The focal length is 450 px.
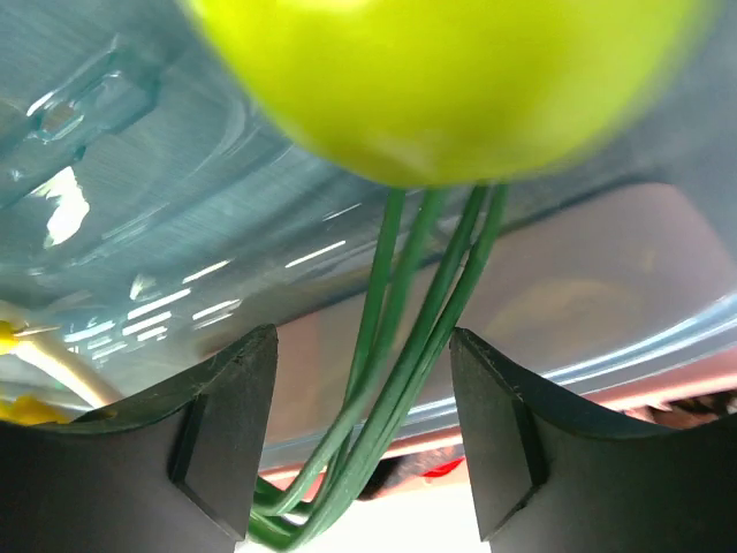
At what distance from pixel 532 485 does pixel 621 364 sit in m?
0.083

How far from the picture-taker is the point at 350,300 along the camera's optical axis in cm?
22.8

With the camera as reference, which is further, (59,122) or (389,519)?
(389,519)

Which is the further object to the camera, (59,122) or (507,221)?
(507,221)

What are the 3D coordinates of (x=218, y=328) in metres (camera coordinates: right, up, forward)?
(-0.088, -0.031, 0.262)

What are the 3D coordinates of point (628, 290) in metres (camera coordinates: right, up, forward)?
(0.085, -0.005, 0.148)

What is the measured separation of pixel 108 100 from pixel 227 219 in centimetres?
6.2

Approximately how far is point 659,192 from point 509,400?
5.07 inches

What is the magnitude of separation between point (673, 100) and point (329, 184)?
0.119 metres

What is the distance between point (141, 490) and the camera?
0.062 meters

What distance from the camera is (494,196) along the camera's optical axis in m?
0.170

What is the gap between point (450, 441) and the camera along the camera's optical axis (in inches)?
6.43

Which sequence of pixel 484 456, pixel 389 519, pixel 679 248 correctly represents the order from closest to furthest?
1. pixel 484 456
2. pixel 679 248
3. pixel 389 519

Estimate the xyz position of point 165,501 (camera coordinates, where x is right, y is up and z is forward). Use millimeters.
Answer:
(-31, -34, 68)

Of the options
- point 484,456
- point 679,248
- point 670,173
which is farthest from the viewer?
point 670,173

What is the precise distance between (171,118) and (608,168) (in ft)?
0.513

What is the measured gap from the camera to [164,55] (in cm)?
11.6

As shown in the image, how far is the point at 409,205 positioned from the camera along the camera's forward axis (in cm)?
17.5

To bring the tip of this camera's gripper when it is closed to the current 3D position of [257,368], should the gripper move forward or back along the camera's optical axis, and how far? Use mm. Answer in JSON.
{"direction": "back", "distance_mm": 31}

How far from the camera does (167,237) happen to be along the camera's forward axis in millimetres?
185

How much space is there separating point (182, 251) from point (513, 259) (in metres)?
0.140

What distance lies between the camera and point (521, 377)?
0.311 feet

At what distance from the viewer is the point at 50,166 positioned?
0.144 m

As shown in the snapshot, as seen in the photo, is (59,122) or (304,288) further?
(304,288)

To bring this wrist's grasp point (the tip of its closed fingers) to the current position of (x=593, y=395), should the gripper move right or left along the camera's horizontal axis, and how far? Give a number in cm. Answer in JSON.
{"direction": "right", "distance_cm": 7.3}

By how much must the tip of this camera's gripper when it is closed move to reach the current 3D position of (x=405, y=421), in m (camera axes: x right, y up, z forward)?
(0.016, -0.036, 0.020)

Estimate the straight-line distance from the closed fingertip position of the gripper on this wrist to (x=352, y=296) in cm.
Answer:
8.2
